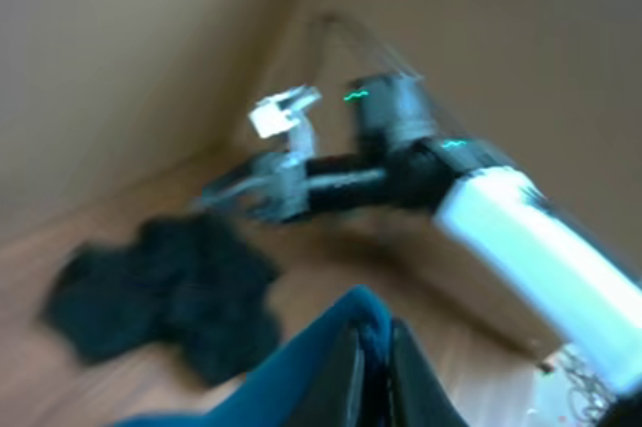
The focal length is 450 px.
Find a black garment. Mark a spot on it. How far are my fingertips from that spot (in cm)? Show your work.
Where the fingertips would meet: pixel (374, 338), depth ≈ 9.5 cm
Black garment: pixel (172, 289), depth ≈ 58.6 cm
Ahead = object depth - fingertip depth = 58.6 - 9.5 = 49.1 cm
Right of the fingertips ≈ -27.2 cm
Down from the fingertips ≈ 10.9 cm
Total distance = √(ahead² + right² + down²) = √(49.1² + (-27.2)² + 10.9²) = 57.2 cm
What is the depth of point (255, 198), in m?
0.403
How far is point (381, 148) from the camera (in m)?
0.421
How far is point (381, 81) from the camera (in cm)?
42.7
